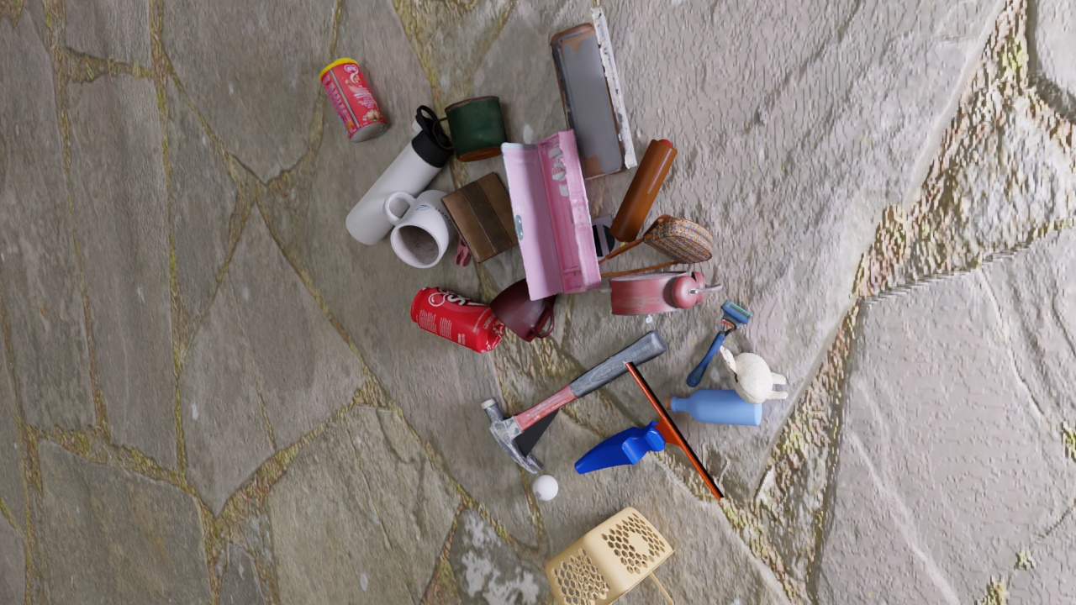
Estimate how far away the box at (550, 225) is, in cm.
111.0
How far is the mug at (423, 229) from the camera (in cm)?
120.2
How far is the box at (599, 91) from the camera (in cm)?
107.1
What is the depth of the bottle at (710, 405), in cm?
108.6
